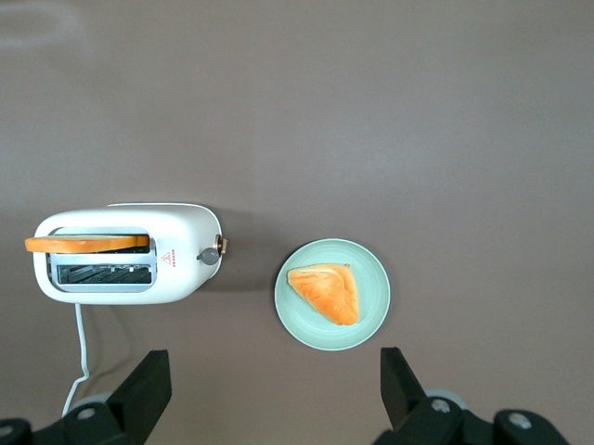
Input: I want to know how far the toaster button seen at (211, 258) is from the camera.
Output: 49.5 centimeters
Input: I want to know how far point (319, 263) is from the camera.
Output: 63.0 centimeters
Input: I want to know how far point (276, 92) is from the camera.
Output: 61.2 centimeters
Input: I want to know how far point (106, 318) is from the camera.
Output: 65.0 centimeters
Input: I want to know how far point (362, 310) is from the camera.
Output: 63.5 centimeters
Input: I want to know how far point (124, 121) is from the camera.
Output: 61.8 centimeters
